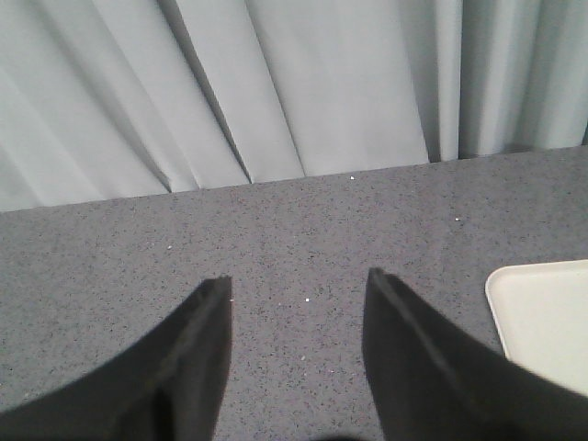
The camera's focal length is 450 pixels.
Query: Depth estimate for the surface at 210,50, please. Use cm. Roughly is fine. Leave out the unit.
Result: 55
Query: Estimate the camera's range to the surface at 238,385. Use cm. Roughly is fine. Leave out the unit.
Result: 49
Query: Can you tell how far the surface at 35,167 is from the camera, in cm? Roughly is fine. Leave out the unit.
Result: 73
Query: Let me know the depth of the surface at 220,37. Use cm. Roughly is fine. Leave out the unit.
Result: 54
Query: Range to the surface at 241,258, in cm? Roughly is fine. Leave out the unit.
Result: 62
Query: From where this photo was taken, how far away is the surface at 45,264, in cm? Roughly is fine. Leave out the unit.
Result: 69
